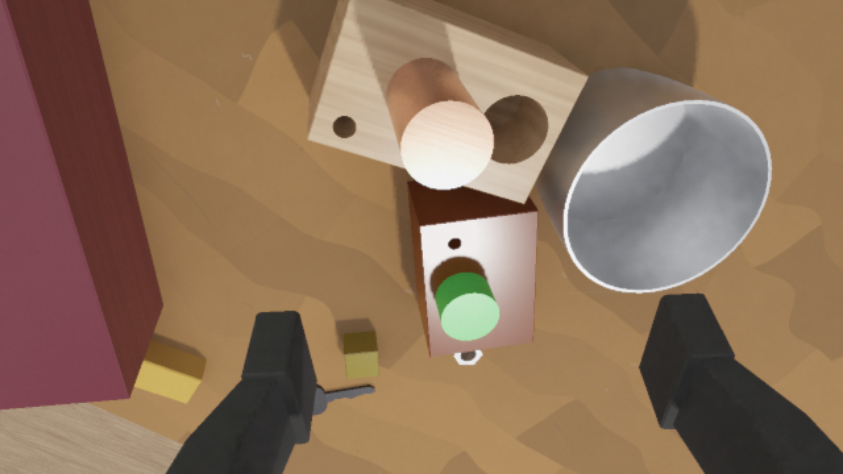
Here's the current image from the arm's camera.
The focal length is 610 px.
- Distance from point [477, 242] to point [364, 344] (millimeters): 110
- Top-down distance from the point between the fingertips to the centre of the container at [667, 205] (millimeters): 120
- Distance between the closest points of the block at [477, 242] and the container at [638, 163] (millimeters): 5
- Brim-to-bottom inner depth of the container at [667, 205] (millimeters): 61
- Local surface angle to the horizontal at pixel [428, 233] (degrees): 1
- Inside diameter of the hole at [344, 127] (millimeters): 10
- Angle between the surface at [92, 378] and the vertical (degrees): 90
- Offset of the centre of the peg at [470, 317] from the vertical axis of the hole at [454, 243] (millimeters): 32
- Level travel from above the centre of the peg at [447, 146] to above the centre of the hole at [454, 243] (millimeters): 76
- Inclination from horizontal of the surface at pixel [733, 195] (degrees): 87
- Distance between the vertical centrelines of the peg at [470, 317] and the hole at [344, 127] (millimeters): 109
